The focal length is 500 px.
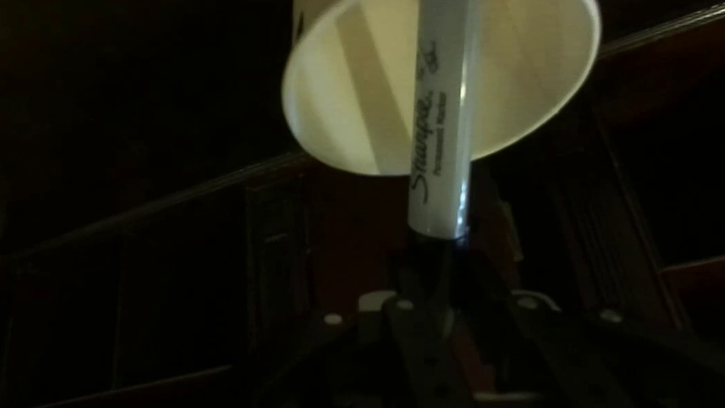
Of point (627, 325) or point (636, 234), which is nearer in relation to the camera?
point (627, 325)

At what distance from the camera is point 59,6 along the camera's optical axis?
0.231m

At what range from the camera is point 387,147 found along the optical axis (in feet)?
0.603

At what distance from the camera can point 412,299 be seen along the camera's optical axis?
4.80 inches

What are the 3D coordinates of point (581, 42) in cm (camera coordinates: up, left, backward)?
(4.5, -6.1, -14.3)

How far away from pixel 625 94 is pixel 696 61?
0.042 meters

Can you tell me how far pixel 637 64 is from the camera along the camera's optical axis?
12.51 inches

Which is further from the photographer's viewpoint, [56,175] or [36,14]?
[56,175]

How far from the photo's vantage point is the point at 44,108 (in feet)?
0.946

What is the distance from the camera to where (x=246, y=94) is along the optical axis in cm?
30.2

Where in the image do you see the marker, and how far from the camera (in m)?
(445, 108), 0.143 m

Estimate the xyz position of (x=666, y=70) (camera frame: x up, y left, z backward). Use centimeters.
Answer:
(8.4, -19.3, -32.6)

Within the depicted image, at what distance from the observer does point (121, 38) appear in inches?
9.95

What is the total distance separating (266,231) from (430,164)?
0.228m

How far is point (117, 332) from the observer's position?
37.6cm

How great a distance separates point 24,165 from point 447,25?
1.052 ft

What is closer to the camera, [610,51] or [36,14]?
[36,14]

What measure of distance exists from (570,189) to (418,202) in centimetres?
18.2
